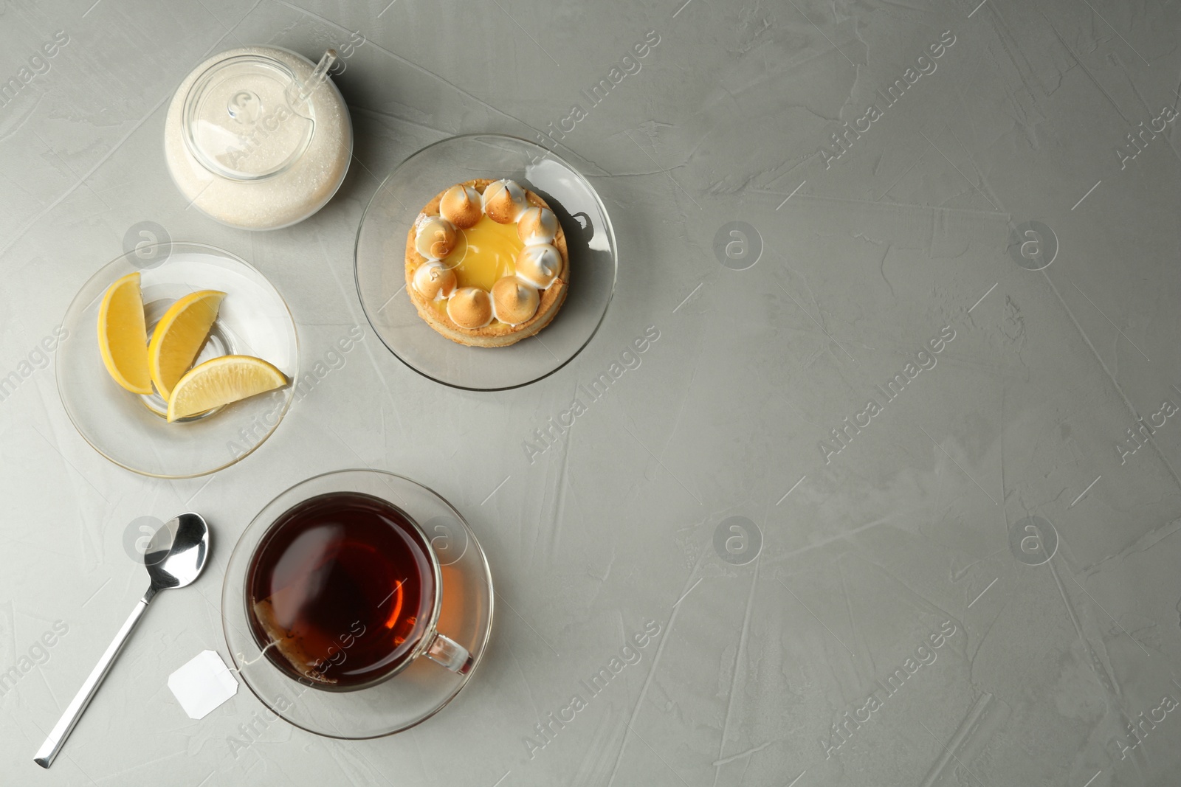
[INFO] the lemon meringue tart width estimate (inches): 3.2
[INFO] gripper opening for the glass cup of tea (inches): 4.5
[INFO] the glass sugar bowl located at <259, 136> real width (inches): 3.6
